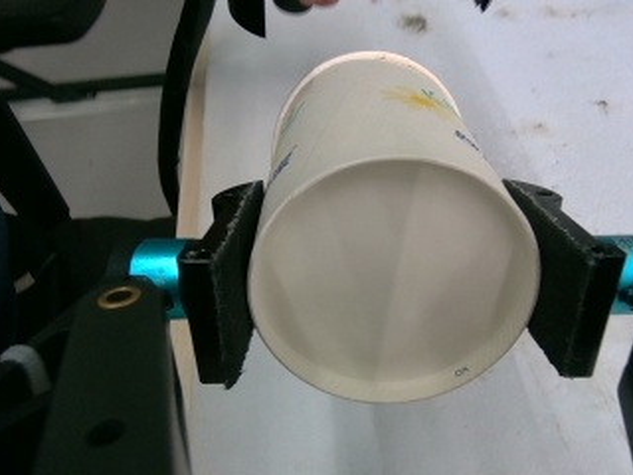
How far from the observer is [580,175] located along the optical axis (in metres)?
0.230

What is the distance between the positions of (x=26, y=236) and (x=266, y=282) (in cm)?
32.7

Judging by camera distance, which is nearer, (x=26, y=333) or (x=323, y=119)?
(x=323, y=119)

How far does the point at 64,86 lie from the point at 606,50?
143.0cm

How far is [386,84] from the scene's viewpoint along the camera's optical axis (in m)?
0.099

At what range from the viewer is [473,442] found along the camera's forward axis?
0.159m

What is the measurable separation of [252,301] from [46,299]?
0.961 ft

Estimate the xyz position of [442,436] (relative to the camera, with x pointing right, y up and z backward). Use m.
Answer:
(0.049, -0.077, -0.162)

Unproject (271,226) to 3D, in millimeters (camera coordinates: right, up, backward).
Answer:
(-8, 2, -76)

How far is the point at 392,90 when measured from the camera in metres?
0.095

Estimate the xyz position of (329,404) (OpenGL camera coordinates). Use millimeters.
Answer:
(6, -68, -174)

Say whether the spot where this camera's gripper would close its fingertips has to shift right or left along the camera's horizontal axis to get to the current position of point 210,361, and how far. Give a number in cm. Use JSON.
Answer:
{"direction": "left", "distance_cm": 3.6}

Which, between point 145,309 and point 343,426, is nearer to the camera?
point 145,309

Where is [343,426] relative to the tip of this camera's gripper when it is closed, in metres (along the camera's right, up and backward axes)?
(-0.006, -0.066, -0.057)

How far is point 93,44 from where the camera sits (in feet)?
4.796

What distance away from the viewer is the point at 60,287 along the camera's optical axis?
0.326 meters

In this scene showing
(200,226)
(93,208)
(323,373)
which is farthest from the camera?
(93,208)

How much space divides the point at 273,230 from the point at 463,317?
4.0 cm

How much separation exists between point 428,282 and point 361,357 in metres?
0.022

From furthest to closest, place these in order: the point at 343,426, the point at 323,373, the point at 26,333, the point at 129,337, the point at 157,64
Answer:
the point at 157,64, the point at 26,333, the point at 343,426, the point at 323,373, the point at 129,337

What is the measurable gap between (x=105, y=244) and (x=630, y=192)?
36.7cm

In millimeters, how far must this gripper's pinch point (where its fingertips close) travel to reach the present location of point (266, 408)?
97

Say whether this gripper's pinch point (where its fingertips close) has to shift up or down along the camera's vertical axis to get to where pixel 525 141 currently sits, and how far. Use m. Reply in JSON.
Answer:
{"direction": "up", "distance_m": 0.066}

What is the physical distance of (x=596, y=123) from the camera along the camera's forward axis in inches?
9.95

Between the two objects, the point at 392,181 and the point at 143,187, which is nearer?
the point at 392,181

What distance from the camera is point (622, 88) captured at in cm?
27.0

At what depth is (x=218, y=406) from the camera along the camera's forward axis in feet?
0.586
